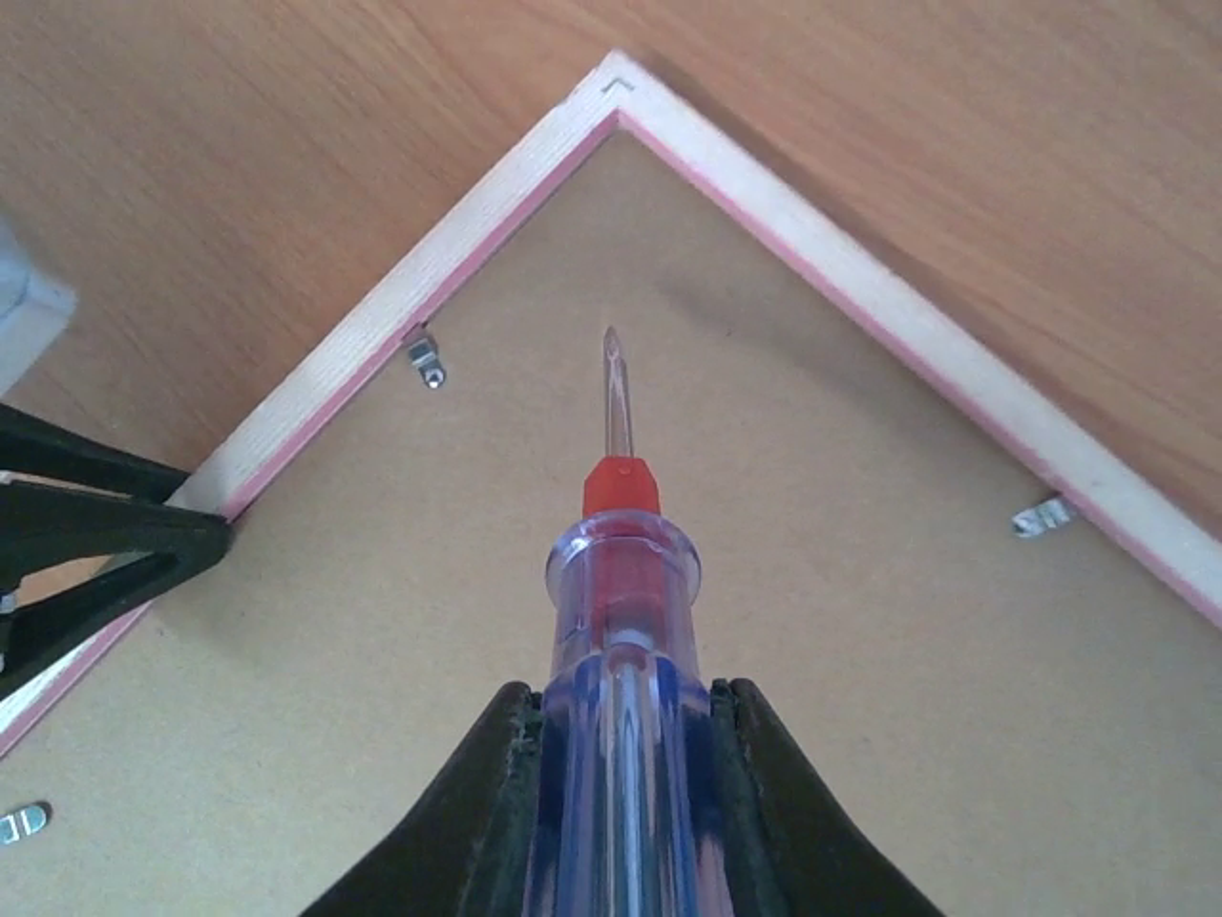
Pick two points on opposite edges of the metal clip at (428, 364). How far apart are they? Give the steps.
Physical size ~ 1.7 cm
Endpoints: (416, 339), (440, 387)
Size in the image = sqrt((440 - 416)**2 + (387 - 339)**2) = 54 px
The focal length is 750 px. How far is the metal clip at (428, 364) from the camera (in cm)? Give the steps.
Depth = focal length * physical size / size in the image = 750 * 1.7 / 54 = 23.6 cm
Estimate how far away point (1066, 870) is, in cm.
21.3
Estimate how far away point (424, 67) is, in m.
0.262
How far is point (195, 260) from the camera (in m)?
0.257
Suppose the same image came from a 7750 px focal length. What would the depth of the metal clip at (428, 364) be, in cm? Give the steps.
Depth = focal length * physical size / size in the image = 7750 * 1.7 / 54 = 244.0 cm
